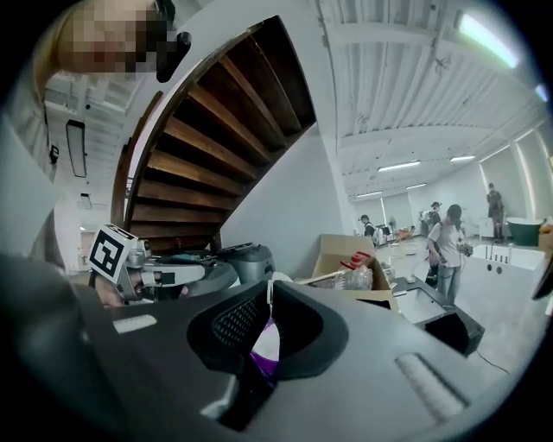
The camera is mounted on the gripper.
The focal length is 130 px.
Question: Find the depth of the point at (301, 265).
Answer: Approximately 1474 mm

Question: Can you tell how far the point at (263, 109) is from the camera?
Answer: Approximately 971 mm

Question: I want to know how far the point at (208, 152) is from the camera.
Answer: Approximately 940 mm

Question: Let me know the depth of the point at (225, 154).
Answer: Approximately 1114 mm

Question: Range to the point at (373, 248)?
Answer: Approximately 1105 mm

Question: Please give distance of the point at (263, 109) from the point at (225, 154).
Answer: Approximately 543 mm

